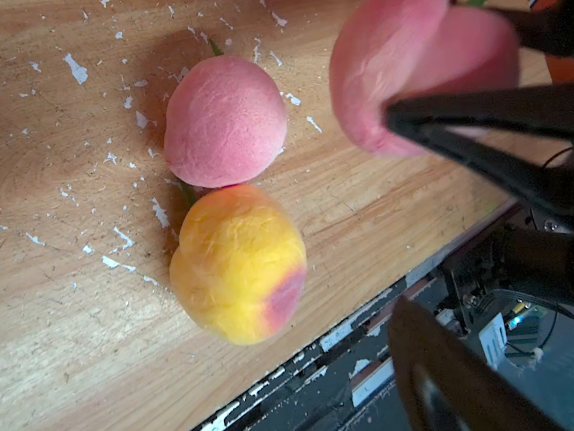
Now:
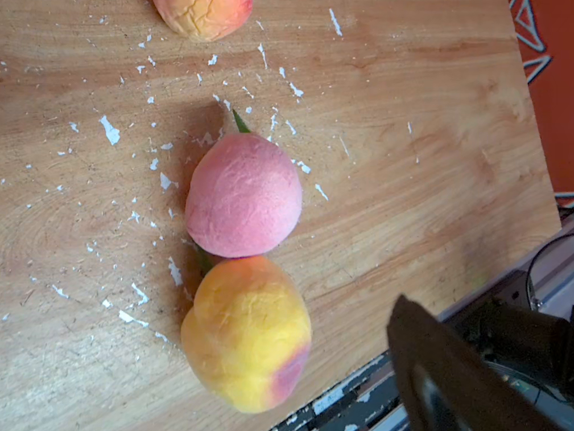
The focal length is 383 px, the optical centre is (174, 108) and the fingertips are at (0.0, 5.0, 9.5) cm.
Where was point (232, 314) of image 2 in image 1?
[217, 242]
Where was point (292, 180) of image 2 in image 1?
[272, 96]
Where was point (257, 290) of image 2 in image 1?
[243, 215]
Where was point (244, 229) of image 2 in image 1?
[224, 151]
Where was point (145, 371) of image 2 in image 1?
[136, 316]
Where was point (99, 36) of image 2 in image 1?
out of view
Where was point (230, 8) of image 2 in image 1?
out of view
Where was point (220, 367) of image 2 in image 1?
[209, 298]
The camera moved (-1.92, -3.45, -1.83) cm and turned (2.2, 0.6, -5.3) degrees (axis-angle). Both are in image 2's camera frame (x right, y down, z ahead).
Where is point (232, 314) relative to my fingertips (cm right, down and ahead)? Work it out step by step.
In image 1: (217, 242)
Lens distortion: small, but non-square pixels can throw off triangulation
Depth ≈ 21.9 cm
Right of the camera ≈ 3.3 cm
Down from the camera ≈ 11.1 cm
From the fingertips = (right, down, depth) - fingertips = (3.3, 11.1, 21.9) - (0.0, 5.0, 9.5) = (3.3, 6.1, 12.4) cm
Between the fingers? no
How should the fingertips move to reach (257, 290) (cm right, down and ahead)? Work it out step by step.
In image 1: (243, 215)
Lens distortion: small, but non-square pixels can throw off triangulation
Depth ≈ 22.5 cm
Right of the camera ≈ 4.9 cm
Down from the camera ≈ 10.0 cm
From the fingertips = (right, down, depth) - fingertips = (4.9, 10.0, 22.5) - (0.0, 5.0, 9.5) = (4.9, 5.0, 13.0) cm
Between the fingers? no
